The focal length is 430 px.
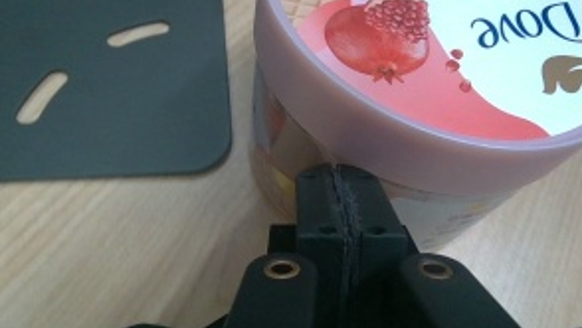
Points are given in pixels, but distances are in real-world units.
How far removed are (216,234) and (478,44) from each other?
9.4 centimetres

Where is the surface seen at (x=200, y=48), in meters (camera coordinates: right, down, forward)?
(-0.037, -0.047, 0.178)

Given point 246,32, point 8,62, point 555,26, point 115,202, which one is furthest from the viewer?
point 246,32

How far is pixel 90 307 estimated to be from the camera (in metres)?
0.12

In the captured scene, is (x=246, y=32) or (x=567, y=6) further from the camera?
(x=246, y=32)

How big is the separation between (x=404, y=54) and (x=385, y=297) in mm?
46

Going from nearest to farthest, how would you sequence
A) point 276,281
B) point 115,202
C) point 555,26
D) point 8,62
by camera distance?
point 276,281, point 555,26, point 115,202, point 8,62

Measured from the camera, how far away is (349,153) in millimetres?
90

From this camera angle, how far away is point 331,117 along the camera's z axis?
3.30 inches

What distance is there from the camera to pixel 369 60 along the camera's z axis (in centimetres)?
8.2

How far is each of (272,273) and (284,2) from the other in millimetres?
52

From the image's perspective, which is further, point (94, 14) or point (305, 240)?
point (94, 14)

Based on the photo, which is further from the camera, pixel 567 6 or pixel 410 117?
pixel 567 6

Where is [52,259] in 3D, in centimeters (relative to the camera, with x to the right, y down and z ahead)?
(-7.2, 2.9, 12.8)

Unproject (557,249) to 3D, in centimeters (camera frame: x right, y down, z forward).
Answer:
(9.8, 3.2, 15.5)

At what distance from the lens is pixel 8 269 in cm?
12.5

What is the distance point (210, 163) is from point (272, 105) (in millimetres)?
61

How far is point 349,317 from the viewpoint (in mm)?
79

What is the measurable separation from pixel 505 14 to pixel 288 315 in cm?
8.6

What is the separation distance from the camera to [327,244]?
0.253 ft

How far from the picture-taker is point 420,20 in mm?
86

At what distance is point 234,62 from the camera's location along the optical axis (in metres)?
0.18

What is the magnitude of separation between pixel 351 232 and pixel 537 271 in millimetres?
107
